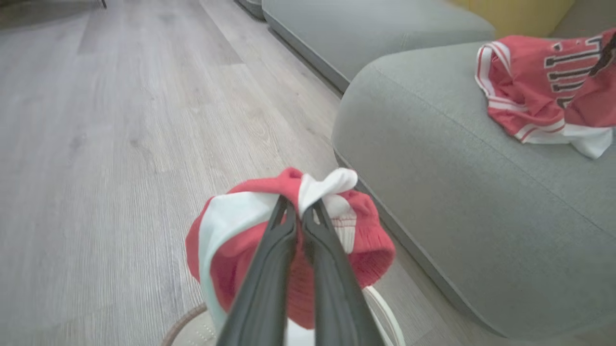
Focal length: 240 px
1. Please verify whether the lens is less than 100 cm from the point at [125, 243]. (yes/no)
yes
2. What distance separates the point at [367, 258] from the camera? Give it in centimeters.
12.5 cm.
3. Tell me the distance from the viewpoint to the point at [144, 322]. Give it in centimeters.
The point at [144, 322] sits about 41.3 cm away.
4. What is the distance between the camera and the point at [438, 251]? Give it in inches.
It's 15.8 in away.
